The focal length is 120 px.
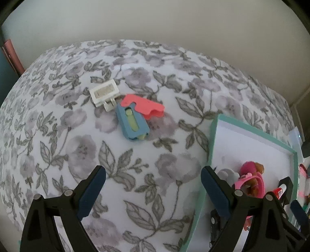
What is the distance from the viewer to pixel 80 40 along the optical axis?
0.397 metres

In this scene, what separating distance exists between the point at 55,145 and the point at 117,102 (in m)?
0.149

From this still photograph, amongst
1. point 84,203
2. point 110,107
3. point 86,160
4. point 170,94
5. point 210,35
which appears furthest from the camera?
point 210,35

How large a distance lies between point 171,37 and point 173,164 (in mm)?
391

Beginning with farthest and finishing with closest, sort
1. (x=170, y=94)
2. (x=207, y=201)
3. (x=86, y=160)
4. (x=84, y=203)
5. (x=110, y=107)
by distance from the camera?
(x=170, y=94) → (x=110, y=107) → (x=86, y=160) → (x=207, y=201) → (x=84, y=203)

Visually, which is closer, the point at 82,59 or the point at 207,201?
the point at 207,201

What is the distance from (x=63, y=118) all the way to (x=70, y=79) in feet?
0.433

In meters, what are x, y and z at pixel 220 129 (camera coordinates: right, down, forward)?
(0.118, 0.005, 0.201)

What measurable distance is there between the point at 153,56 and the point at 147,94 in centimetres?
14.6

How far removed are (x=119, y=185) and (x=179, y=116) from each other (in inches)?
5.81

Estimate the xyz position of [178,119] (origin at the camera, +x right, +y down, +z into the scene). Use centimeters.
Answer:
(4.1, -1.1, 21.1)

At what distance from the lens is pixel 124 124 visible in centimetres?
18.4

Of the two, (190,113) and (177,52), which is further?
(177,52)

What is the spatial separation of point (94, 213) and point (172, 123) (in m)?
0.193

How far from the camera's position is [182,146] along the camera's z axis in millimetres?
189

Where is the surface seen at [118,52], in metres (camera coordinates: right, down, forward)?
(-0.106, -0.218, 0.313)

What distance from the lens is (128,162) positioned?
0.574ft

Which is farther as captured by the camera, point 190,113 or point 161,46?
point 161,46

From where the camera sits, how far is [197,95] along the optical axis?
0.235 metres

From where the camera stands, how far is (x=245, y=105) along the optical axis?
228 mm

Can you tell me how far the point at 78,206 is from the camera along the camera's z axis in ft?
0.178

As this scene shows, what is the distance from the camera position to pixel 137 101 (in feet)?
0.659

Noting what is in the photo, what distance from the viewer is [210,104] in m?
0.227
